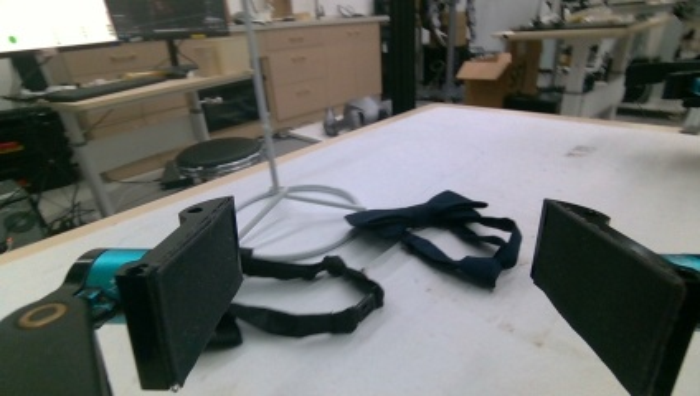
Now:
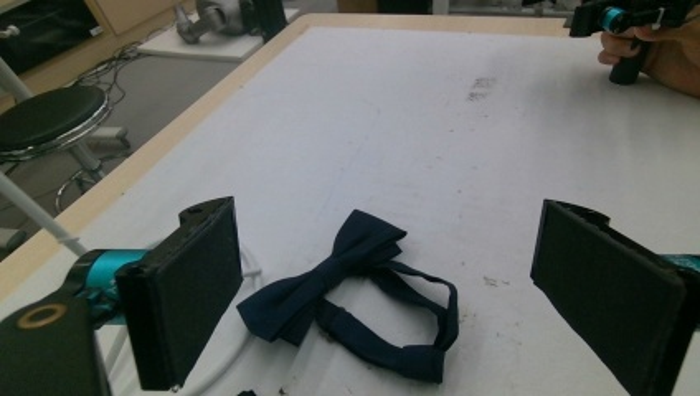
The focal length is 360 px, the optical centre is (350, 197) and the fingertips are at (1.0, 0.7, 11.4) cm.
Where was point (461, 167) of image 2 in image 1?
[547, 189]
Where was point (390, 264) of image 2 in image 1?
[468, 219]
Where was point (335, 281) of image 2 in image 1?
[422, 222]
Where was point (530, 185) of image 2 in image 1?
[611, 207]
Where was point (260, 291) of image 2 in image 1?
[363, 212]
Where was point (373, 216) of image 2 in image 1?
[461, 195]
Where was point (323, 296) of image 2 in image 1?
[409, 230]
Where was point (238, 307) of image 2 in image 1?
[346, 215]
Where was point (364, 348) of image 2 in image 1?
[434, 255]
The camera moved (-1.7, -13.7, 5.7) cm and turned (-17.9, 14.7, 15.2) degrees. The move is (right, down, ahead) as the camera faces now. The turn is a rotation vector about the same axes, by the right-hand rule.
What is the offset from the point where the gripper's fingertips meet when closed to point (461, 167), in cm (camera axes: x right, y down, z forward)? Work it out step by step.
In image 1: (547, 189)
Lens distortion: small
Corrected for the turn = (547, 189) rotated by (17.9, -14.7, -15.2) degrees = (427, 40)
Parallax in y = 40 − 167 = -127 px
Pixels from centre = 40 − 197 = -157 px
Depth = (focal length × move down − pixels from centre × move ahead) ÷ parallax = (360 × (-13.7) − (-157) × 5.7) ÷ (-127) = (-4932 − (-894.9)) ÷ (-127) = -4037.1 ÷ (-127) = 31.8 cm
Right of the camera = (x − centre x) × depth ÷ focal length = (461 − 350) × 31.8 ÷ 360 = 9.8 cm
Down from the camera = (y − centre y) × depth ÷ focal length = (167 − 197) × 31.8 ÷ 360 = -2.6 cm
From the fingertips = (right, down, depth) − fingertips = (9.8, -2.6, 31.8) − (1.0, 0.7, 11.4) = (8.8, -3.3, 20.4) cm
Would the fingertips close on that exact spot? no
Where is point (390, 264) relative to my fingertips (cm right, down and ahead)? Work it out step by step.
In image 1: (468, 219)
Lens distortion: small
Corrected for the turn = (468, 219) rotated by (17.9, -14.7, -15.2) degrees = (361, 87)
Parallax in y = 87 − 264 = -177 px
Pixels from centre = 87 − 197 = -110 px
Depth = (focal length × move down − pixels from centre × move ahead) ÷ parallax = (360 × (-13.7) − (-110) × 5.7) ÷ (-177) = (-4932 − (-627)) ÷ (-177) = -4305 ÷ (-177) = 24.3 cm
Right of the camera = (x − centre x) × depth ÷ focal length = (390 − 350) × 24.3 ÷ 360 = 2.7 cm
Down from the camera = (y − centre y) × depth ÷ focal length = (264 − 197) × 24.3 ÷ 360 = 4.5 cm
From the fingertips = (right, down, depth) − fingertips = (2.7, 4.5, 24.3) − (1.0, 0.7, 11.4) = (1.7, 3.8, 12.9) cm
Would the fingertips close on that exact spot? no
